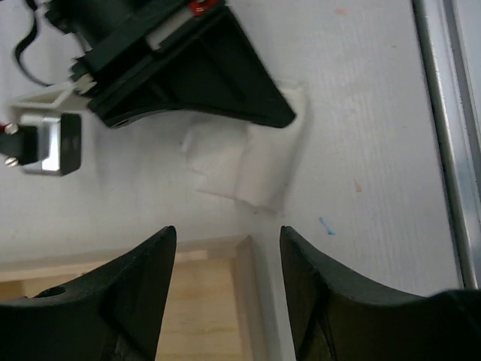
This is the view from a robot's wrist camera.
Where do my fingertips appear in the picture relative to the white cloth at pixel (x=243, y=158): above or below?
Below.

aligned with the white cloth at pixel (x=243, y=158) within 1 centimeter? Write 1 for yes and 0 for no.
0

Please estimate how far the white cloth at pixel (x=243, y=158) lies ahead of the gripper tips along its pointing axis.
8.7 centimeters.

